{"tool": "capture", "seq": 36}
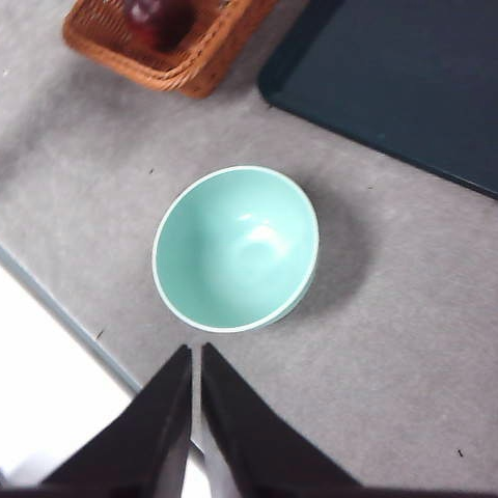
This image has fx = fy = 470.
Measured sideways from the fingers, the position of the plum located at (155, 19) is 0.037m to the left.
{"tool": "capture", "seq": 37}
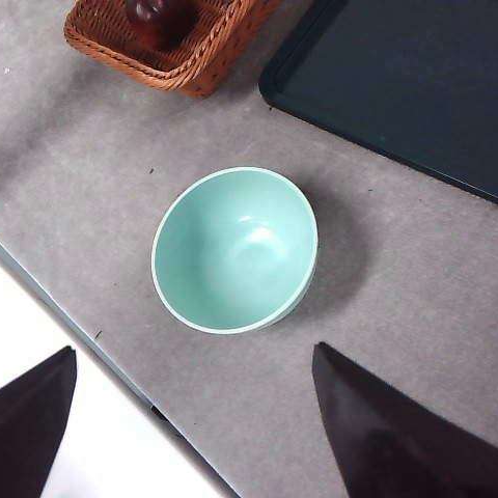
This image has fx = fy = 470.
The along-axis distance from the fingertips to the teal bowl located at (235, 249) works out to 0.240m.
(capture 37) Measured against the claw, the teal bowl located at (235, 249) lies right.
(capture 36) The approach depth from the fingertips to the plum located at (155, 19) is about 0.385m.
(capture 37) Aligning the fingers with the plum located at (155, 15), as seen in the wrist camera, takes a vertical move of 0.115m up.
